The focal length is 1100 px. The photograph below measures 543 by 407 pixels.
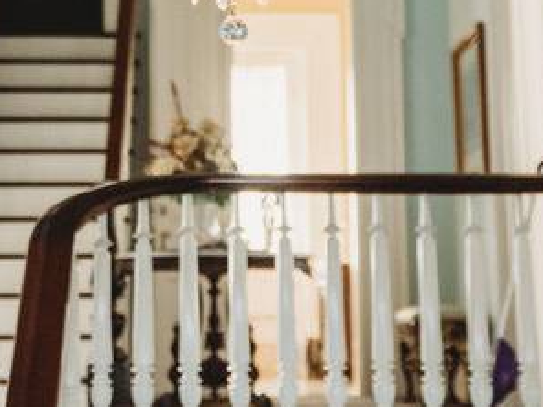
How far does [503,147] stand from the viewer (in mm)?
5390

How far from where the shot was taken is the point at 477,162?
5.99m

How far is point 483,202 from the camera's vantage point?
218 inches

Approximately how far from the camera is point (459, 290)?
6.42m

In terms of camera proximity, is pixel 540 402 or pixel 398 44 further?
pixel 398 44

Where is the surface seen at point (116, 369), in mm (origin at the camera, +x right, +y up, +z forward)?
(-683, -730, 4838)

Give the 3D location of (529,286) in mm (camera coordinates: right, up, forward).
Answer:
(711, -229, 3093)

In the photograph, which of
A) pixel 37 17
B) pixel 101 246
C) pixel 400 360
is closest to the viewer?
pixel 101 246

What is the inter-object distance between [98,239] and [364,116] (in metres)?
3.99

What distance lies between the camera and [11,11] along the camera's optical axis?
26.8 ft

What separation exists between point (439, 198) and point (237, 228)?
365 centimetres

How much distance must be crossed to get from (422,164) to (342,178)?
378 centimetres

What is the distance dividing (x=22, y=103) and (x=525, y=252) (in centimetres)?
447

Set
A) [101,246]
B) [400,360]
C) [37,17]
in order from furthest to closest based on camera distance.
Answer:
[37,17] > [400,360] > [101,246]

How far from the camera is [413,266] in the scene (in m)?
6.67

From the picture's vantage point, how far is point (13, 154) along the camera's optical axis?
644cm

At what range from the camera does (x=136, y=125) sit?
278 inches

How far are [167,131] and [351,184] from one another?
374cm

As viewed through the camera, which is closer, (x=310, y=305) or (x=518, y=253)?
(x=518, y=253)

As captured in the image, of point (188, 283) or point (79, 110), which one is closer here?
point (188, 283)

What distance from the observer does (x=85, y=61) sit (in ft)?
23.8

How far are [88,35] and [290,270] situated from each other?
4835mm

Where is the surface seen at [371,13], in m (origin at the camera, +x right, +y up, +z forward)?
(0.62, 1.18, 6.84)
